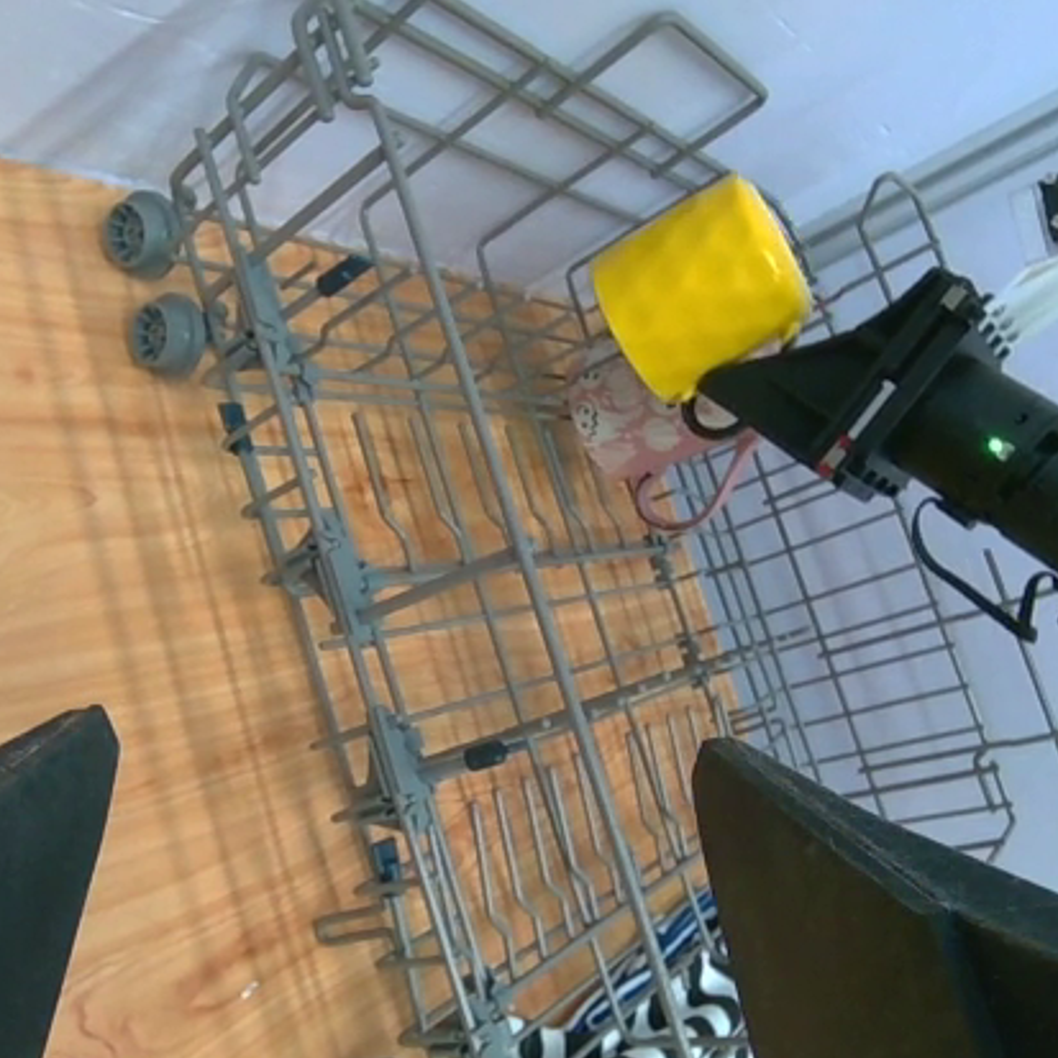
> how far away is the yellow cup from the camera in this shot
Give it in inches.
About 19.1 inches.
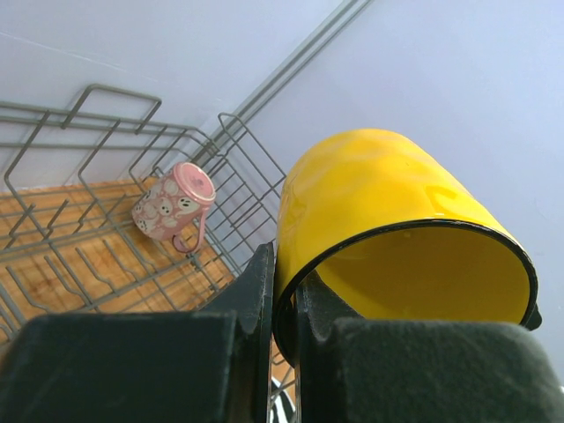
> how far away is the yellow cup seen at (386,220) from the camera in this shot
Give it in inches.
About 4.0 inches.
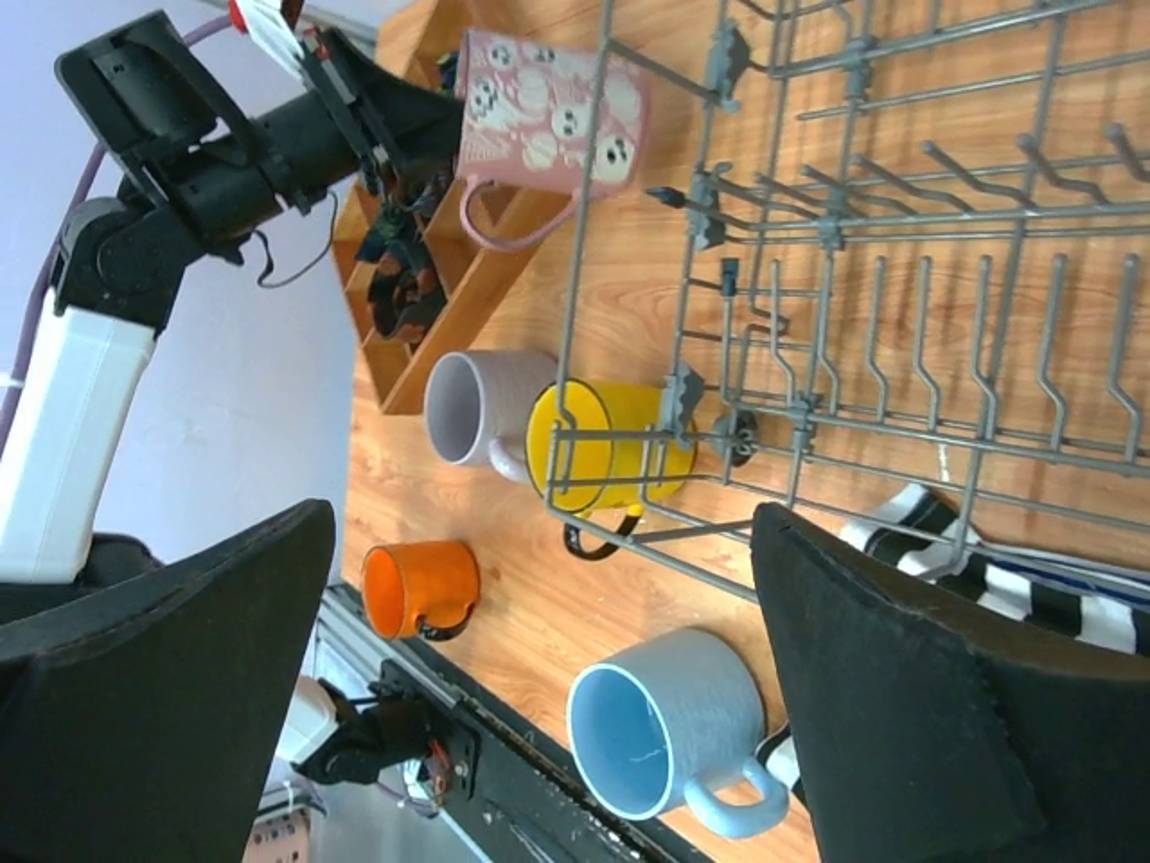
> how far away is the orange mug from the camera in this shot
Give it in inches.
About 25.0 inches.
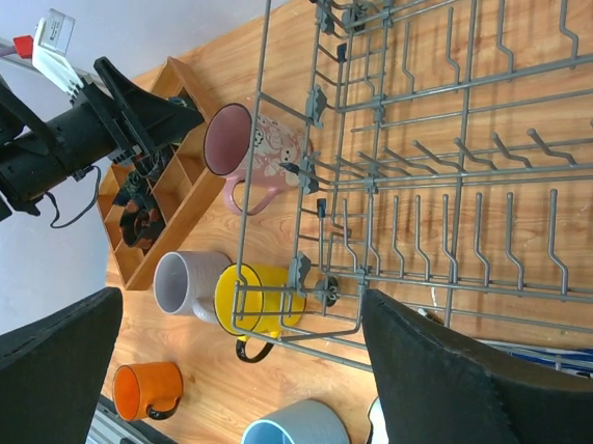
> how far away is the yellow cup seen at (262,275) from the camera in this shot
Give it in inches.
About 18.7 inches.
